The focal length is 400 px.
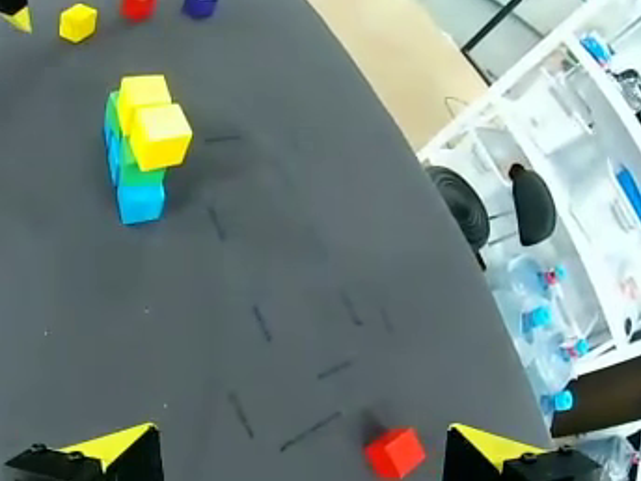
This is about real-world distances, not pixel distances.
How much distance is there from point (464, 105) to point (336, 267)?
2.463 meters

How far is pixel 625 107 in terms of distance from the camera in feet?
3.198

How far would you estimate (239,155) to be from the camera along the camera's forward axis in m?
0.359

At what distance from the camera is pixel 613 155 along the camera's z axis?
119.7 cm

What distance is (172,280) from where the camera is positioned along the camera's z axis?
0.274 metres

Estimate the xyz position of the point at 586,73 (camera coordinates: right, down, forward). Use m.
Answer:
(1.135, -0.769, 1.316)

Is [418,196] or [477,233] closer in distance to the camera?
[418,196]

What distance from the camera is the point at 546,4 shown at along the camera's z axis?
2.305 metres

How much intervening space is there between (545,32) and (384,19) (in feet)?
4.287

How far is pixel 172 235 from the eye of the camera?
0.953 ft

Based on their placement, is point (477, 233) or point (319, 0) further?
point (319, 0)

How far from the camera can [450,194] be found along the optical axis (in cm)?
120.0

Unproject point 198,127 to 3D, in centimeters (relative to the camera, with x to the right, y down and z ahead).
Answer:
(-11.4, -10.9, 35.2)

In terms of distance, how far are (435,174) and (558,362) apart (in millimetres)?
735

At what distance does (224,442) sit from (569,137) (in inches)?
57.45

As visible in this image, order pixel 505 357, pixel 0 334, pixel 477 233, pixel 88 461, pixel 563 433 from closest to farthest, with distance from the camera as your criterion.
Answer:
pixel 88 461 < pixel 0 334 < pixel 505 357 < pixel 477 233 < pixel 563 433

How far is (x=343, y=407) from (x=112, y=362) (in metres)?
0.178

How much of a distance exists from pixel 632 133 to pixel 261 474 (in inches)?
55.94

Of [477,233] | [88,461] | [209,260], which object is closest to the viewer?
[88,461]

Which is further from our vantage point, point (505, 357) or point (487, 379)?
point (505, 357)

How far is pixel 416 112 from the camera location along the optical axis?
2.031 m

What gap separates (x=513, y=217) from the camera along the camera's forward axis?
1.250m

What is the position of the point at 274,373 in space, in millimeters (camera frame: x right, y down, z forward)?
(-34, 98, 278)
